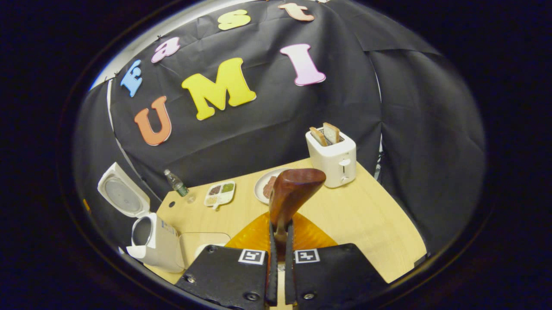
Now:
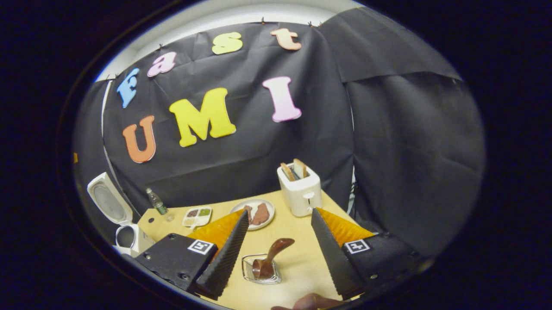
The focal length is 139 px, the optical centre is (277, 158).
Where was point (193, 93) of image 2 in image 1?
[205, 66]
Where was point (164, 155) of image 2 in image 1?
[181, 133]
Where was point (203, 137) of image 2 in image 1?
[222, 107]
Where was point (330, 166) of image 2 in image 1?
[359, 133]
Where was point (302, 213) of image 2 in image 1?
[335, 183]
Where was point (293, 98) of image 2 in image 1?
[315, 63]
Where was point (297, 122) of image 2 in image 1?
[322, 86]
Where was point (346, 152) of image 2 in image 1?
[374, 119]
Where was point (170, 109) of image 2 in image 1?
[183, 85]
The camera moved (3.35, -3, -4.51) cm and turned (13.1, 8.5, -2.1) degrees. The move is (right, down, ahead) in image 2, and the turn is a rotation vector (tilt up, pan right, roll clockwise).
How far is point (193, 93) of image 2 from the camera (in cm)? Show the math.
Same point in image 1: (205, 66)
Lens distortion: too large to triangulate
Estimated depth ≈ 61.6 cm
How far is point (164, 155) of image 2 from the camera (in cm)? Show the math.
Same point in image 1: (181, 133)
Lens distortion: too large to triangulate
Estimated depth ≈ 64.6 cm
